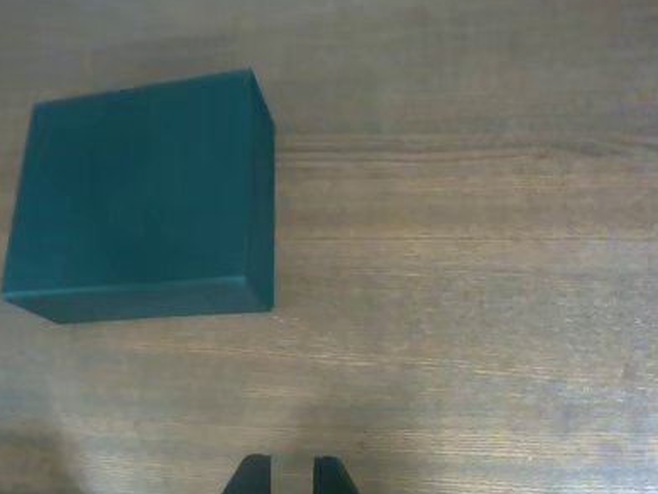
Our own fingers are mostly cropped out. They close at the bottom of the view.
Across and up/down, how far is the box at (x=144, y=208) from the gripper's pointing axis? 11.6 cm left / 5.4 cm down
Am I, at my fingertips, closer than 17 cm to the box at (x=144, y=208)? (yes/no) No
